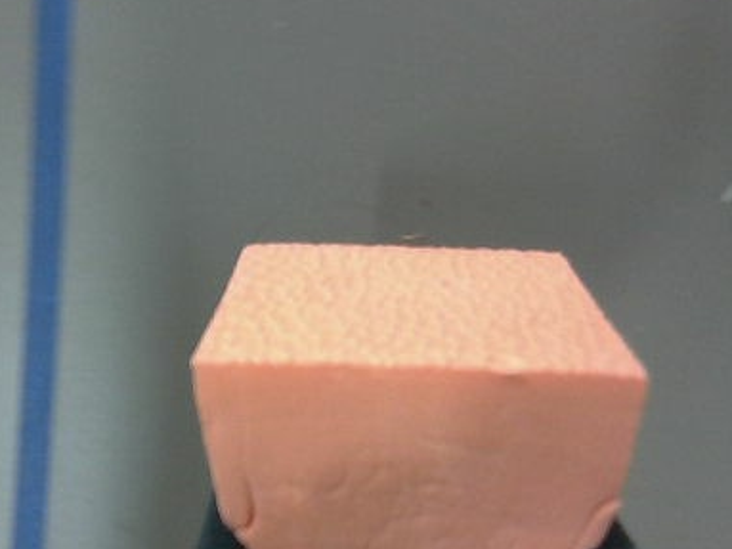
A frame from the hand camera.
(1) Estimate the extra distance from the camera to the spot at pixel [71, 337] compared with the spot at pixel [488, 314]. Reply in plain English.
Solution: 0.123 m.
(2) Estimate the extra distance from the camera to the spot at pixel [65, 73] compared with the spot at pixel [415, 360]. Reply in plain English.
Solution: 0.125 m.
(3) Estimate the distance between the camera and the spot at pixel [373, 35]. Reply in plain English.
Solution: It's 0.246 m away.
